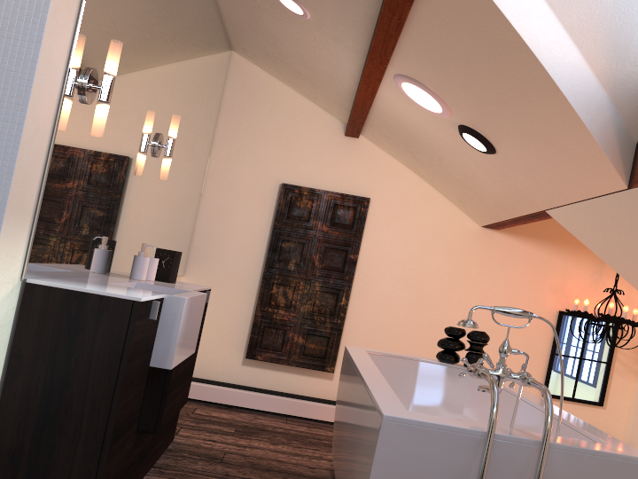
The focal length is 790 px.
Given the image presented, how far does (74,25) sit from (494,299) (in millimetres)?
3962

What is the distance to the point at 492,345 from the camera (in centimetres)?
568

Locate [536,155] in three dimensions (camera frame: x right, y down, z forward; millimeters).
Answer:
(985, -379, 3568)

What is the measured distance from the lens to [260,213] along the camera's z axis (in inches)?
224

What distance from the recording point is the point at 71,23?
245 centimetres

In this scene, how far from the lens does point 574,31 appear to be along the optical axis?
280 centimetres

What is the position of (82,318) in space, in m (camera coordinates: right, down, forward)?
(-0.74, 0.25, 2.44)

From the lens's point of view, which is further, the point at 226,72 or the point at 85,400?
the point at 226,72

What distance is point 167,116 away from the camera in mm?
4031

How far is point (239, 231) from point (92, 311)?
3.25 meters

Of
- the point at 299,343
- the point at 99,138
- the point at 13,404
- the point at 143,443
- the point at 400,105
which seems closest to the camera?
the point at 13,404

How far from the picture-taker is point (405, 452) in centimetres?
224

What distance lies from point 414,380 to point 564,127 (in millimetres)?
1758

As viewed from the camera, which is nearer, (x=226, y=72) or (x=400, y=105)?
(x=400, y=105)

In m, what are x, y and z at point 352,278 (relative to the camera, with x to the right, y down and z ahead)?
(0.24, 0.28, 5.62)

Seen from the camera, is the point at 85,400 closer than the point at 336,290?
Yes

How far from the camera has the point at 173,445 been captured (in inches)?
162

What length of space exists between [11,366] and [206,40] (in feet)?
9.01

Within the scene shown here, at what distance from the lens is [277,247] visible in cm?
563

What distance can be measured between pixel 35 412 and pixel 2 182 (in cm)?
73

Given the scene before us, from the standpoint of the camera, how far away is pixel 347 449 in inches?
122

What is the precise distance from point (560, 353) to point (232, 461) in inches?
81.3

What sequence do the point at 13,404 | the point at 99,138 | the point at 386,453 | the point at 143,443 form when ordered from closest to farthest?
the point at 386,453, the point at 13,404, the point at 99,138, the point at 143,443
